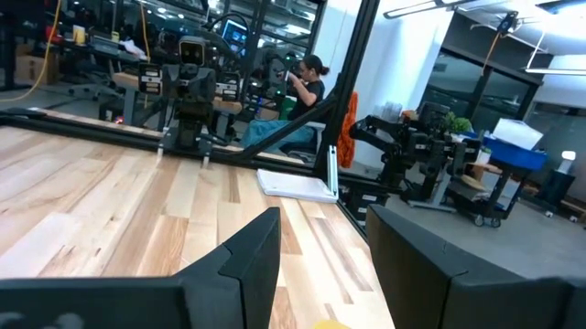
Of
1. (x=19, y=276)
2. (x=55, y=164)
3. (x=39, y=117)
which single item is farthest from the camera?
(x=39, y=117)

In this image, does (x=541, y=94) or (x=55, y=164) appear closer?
(x=55, y=164)

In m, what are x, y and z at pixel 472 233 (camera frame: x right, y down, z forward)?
(2.006, 0.753, 3.335)

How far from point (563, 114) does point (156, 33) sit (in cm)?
596.6

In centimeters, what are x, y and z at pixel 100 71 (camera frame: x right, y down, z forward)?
(-258.4, -126.3, 387.6)

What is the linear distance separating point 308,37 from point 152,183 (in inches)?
158.49

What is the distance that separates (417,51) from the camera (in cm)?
388.7

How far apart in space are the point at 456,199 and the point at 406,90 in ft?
5.32

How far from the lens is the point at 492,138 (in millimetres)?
3495

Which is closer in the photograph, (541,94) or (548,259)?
(548,259)

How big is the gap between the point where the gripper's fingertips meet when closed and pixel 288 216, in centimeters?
48.8

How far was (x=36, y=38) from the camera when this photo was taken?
11.286ft

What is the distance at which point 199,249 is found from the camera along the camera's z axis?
0.41 metres

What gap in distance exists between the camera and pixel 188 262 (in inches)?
14.94

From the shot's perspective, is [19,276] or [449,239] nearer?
[19,276]

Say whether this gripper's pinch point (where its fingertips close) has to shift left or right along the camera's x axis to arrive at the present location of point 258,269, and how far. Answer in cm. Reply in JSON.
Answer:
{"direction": "left", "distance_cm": 1.9}

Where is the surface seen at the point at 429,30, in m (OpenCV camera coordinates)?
(1.738, -1.777, 3.818)

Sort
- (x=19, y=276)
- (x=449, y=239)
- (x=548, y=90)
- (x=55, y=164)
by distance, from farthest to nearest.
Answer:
(x=548, y=90), (x=449, y=239), (x=55, y=164), (x=19, y=276)

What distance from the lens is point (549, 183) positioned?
14.565ft

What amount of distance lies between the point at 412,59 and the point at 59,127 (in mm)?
4089

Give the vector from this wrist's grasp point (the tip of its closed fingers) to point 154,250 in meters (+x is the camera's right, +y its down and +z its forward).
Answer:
(-0.195, 0.090, 0.274)

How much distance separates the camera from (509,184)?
3.55 metres

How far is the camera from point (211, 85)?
55.9cm

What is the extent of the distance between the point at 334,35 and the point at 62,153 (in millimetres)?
3994

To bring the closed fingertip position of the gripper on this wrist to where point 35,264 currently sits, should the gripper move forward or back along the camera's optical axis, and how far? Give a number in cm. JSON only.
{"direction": "forward", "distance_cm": 20.4}

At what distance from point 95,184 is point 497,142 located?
4.02 meters

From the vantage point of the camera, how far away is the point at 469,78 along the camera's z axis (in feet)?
15.71
